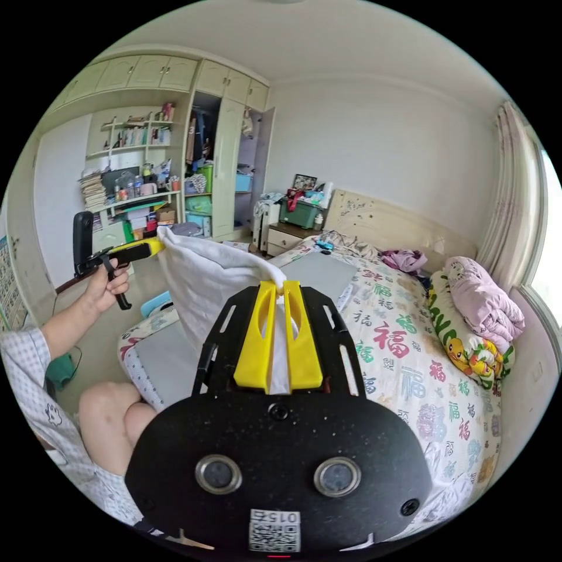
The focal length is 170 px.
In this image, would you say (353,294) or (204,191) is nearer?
(353,294)

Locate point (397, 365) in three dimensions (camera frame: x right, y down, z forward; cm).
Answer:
(48.6, 33.7, 53.8)

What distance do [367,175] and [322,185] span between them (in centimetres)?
57.4

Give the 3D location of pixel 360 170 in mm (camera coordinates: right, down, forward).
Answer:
(938, -1322, 1543)

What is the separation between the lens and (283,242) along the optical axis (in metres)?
1.86

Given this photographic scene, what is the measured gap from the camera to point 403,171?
1.27m

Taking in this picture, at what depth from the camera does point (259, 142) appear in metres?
1.99

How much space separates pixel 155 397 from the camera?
33.9cm

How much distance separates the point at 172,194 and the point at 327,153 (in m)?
1.98

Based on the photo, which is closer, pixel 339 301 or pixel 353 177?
pixel 339 301

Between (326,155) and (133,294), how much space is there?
271.2cm

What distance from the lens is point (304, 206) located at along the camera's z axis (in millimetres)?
1796

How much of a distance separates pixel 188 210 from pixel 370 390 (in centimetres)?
244.8

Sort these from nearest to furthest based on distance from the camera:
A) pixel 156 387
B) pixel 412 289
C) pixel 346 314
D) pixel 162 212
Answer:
pixel 156 387
pixel 346 314
pixel 412 289
pixel 162 212

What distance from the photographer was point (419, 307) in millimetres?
920

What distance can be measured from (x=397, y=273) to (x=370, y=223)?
685 mm

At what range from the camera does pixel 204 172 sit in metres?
1.74

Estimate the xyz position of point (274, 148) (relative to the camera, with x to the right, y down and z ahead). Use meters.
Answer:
(-0.088, -1.964, 1.952)

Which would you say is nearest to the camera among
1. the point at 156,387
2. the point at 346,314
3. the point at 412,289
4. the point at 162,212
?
the point at 156,387

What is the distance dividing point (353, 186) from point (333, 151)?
52.5cm

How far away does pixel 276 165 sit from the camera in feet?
6.75

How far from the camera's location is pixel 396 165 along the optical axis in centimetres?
129.1

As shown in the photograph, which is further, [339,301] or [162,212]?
[162,212]
